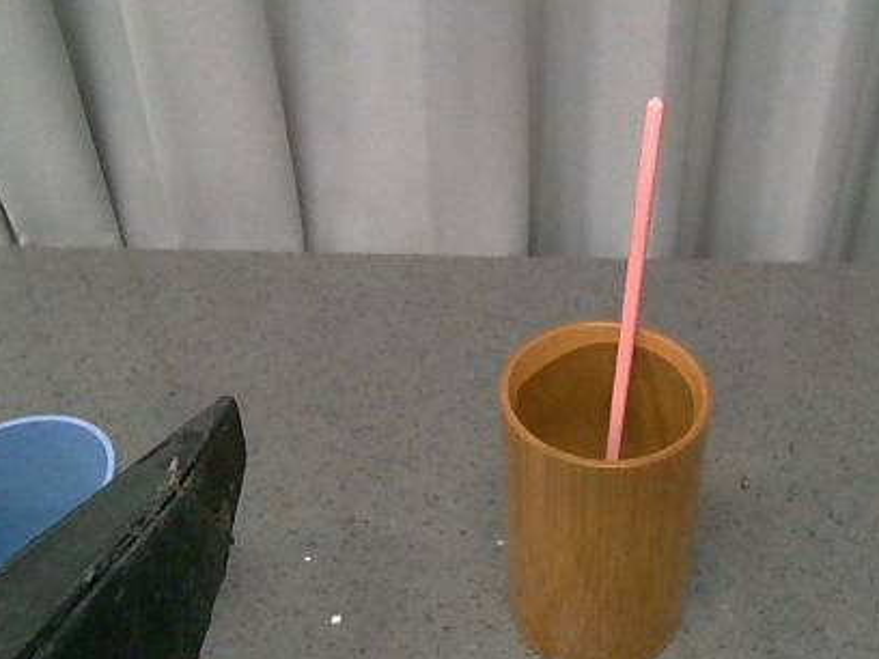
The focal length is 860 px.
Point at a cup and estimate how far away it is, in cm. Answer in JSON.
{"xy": [602, 530], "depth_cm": 31.5}
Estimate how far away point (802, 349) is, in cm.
55.3
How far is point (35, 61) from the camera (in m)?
0.575
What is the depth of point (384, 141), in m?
0.611
